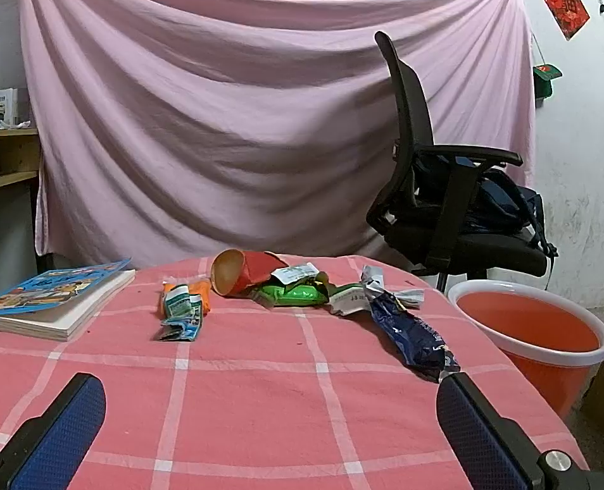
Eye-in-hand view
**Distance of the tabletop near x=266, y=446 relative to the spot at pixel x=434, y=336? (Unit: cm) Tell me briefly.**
roughly 18.8 centimeters

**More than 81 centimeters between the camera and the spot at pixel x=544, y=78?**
yes

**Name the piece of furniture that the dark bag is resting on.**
The black office chair

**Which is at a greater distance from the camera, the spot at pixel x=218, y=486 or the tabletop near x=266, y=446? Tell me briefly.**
The tabletop near x=266, y=446, it's more distant.

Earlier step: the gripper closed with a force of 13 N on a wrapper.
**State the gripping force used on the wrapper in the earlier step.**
The gripper closed on the wrapper with a force of 13 N.

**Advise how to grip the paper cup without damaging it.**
Grip it gently to avoid crushing it.

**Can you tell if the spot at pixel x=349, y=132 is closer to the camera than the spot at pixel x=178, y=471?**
no

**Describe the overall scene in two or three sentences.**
A table covered with a pink checked cloth holds some books, several crumpled wrappers and a red paper cup lying on its side. Behind it are a black office chair and a pink curtain, with a large tub beside the table. Two dark gripper fingers show at the bottom corners.

